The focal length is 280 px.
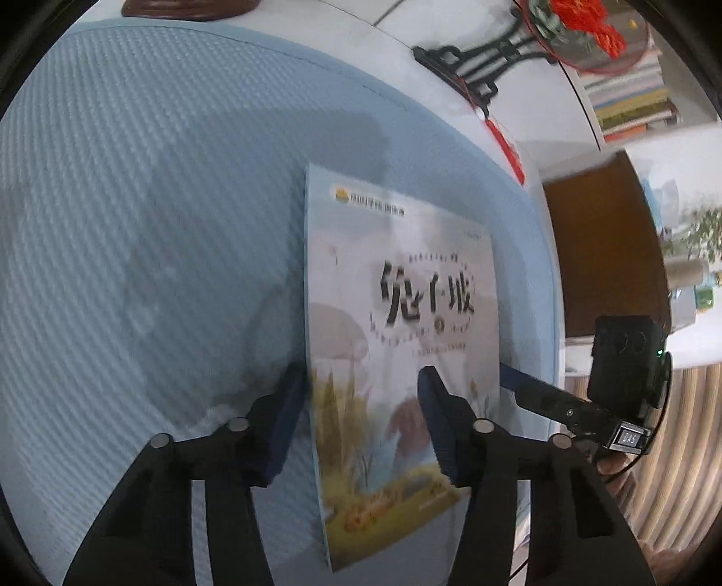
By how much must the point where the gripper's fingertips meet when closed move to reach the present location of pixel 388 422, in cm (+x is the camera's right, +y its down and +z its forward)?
(1.7, 3.4, 1.4)

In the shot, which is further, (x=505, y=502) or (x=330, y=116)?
(x=330, y=116)

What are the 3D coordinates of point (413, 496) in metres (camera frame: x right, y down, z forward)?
(0.036, 0.129, 0.147)

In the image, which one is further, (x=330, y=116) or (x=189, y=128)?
(x=330, y=116)

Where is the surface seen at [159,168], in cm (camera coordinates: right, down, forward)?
(-9.2, -6.1, 9.3)

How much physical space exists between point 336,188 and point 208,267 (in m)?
0.083

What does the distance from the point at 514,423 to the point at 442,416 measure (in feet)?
0.735

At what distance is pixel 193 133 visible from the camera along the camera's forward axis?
10.3 centimetres

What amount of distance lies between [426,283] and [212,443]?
14.9cm

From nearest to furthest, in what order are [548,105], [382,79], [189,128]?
1. [189,128]
2. [382,79]
3. [548,105]

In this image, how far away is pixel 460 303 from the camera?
0.633ft

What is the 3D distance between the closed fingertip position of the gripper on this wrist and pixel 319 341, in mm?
24

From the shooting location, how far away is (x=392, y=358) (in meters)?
0.151

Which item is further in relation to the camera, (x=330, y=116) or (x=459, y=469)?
(x=330, y=116)

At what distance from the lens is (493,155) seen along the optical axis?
321 millimetres

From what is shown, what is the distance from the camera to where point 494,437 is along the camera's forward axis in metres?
0.069

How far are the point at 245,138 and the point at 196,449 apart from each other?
142mm

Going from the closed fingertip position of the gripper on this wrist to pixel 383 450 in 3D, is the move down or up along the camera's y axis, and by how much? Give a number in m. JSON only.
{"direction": "down", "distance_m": 0.051}

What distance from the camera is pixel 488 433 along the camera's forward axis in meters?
0.071

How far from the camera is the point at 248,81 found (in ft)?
0.400

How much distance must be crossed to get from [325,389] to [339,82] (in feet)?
0.692

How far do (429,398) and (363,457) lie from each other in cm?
6.2

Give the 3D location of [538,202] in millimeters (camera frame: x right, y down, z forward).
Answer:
(334, -181, 414)

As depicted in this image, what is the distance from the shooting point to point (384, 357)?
0.487 ft

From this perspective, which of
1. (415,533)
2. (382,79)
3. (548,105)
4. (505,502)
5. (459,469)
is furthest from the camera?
(548,105)

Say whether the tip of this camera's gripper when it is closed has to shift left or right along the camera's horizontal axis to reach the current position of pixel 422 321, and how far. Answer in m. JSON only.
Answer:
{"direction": "right", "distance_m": 0.040}

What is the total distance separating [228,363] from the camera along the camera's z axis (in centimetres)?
10.5
